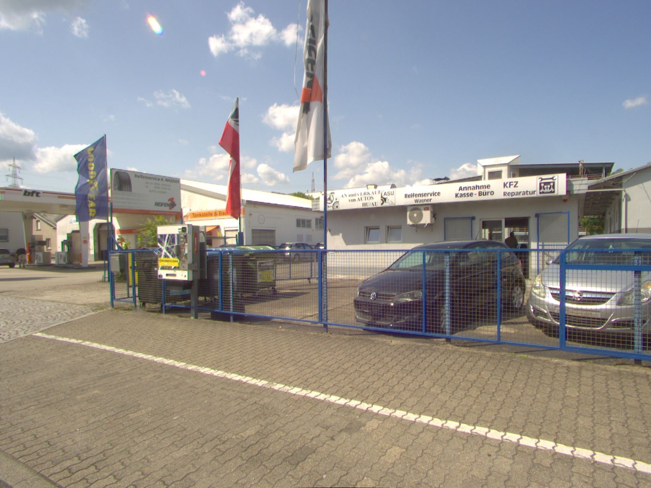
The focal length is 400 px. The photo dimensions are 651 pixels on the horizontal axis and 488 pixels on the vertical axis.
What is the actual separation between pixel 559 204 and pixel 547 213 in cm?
46

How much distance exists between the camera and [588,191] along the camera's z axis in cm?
1171

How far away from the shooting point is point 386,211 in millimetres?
15906

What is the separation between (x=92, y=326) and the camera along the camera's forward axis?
7394 mm

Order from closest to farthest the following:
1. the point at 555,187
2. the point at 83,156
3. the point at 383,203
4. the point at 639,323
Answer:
1. the point at 639,323
2. the point at 555,187
3. the point at 383,203
4. the point at 83,156

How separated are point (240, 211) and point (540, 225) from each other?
387 inches

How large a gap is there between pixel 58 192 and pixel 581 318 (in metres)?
30.8

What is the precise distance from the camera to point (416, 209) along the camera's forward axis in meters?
14.6

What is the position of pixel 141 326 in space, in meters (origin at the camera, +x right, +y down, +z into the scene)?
(-3.22, 1.40, 7.09)

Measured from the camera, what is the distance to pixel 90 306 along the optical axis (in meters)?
9.69

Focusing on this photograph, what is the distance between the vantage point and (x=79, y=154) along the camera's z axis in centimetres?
1751

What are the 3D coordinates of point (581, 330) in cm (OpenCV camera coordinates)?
(333, 109, 506)

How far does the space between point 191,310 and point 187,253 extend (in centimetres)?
249

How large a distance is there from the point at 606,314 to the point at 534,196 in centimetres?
830

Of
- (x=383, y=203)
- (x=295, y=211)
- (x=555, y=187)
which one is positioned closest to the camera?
(x=555, y=187)

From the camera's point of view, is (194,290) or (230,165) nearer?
(194,290)

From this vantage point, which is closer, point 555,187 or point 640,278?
point 640,278

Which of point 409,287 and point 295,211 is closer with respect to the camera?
point 409,287

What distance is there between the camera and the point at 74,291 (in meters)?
13.4

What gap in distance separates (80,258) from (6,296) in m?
19.1

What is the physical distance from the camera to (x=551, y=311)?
17.6ft

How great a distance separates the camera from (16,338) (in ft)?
22.0

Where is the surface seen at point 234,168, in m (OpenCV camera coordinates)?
(-2.94, -2.37, 13.17)
